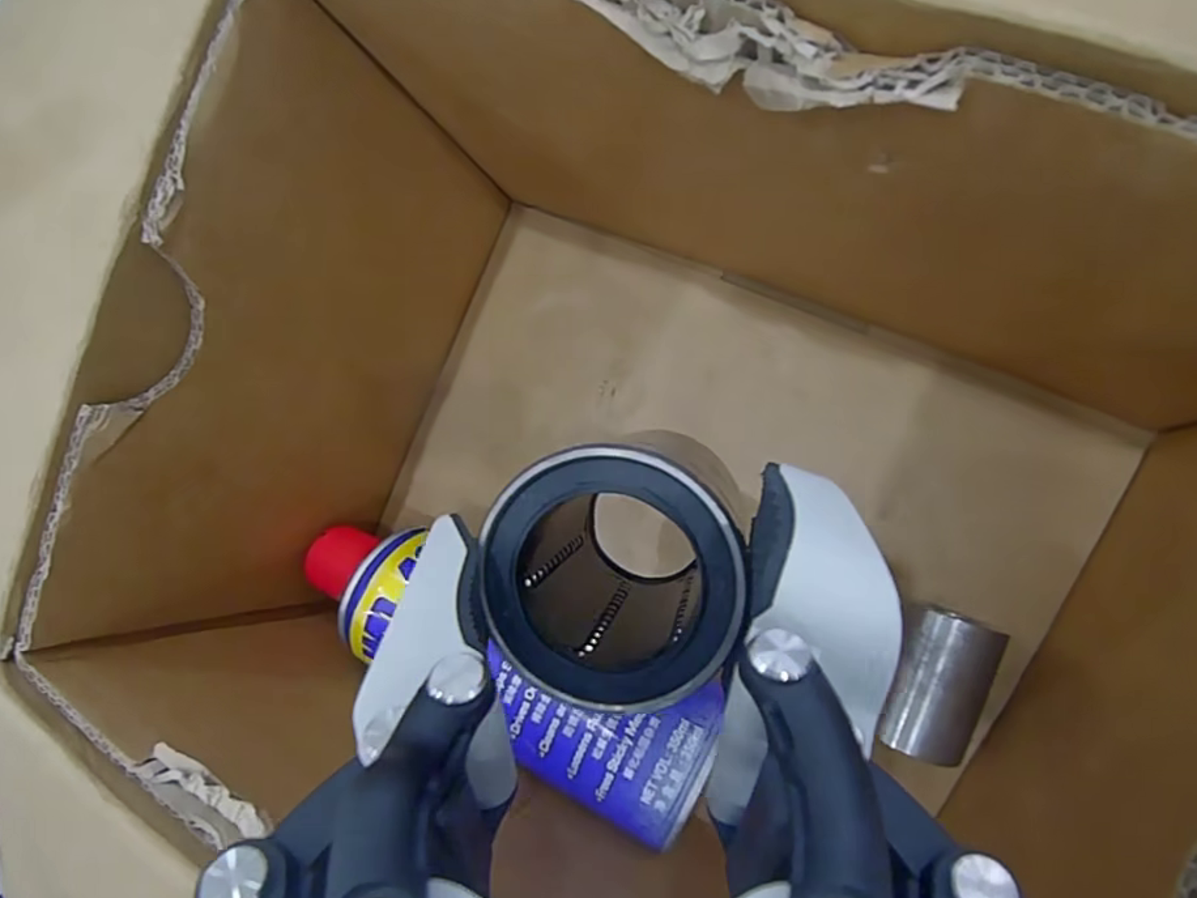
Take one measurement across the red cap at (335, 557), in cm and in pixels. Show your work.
Actual span: about 3.2 cm
Endpoints: (314, 589), (356, 527)
Span in pixels = sqrt((356 - 314)^2 + (589 - 527)^2) = 75 px
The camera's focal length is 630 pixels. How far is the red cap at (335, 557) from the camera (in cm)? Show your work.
Depth = focal length * actual span / span in pixels = 630 * 3.2 / 75 = 26.9 cm
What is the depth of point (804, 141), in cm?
14.7
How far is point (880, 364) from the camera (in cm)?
24.8
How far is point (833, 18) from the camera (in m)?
0.113
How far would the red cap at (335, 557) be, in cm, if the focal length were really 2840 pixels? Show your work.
Depth = focal length * actual span / span in pixels = 2840 * 3.2 / 75 = 121.2 cm
